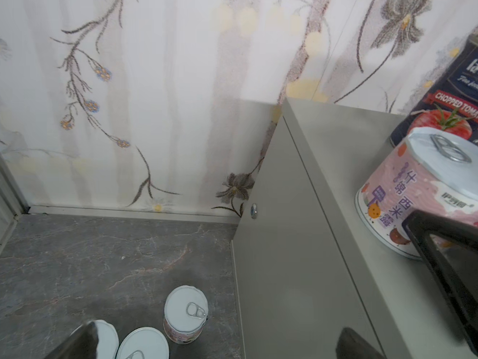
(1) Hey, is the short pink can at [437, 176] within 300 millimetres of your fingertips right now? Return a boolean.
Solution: True
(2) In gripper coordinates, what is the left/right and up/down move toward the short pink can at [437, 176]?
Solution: Right: 138 millimetres and up: 32 millimetres
